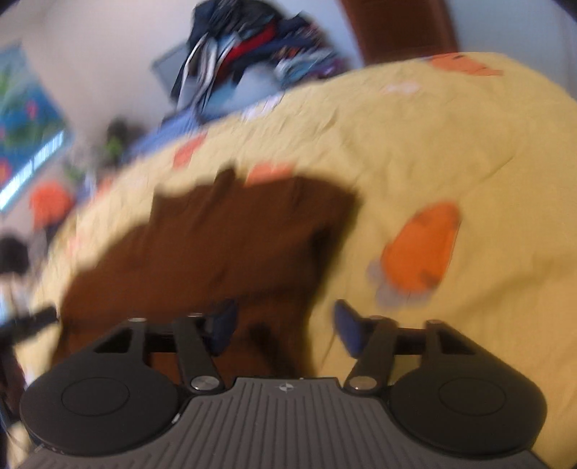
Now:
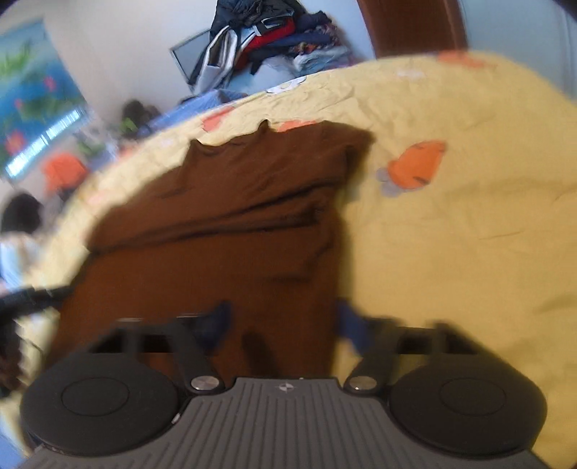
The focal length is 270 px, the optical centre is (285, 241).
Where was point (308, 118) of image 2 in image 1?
[282, 161]
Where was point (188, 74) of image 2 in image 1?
[170, 89]
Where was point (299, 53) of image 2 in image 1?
[281, 59]
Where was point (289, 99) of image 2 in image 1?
[262, 129]
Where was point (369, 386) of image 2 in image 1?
on the gripper
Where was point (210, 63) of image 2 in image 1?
[190, 76]
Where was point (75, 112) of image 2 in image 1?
[58, 137]
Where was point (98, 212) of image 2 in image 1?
[74, 265]
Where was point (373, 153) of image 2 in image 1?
[361, 227]
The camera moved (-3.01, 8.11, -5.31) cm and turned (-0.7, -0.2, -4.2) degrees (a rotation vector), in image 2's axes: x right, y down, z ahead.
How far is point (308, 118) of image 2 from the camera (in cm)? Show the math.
In image 1: (282, 161)
Lens distortion: too large to triangulate
Depth ≈ 37.5 cm
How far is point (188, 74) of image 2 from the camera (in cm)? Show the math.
In image 1: (170, 89)
Lens distortion: too large to triangulate
Depth ≈ 216.6 cm
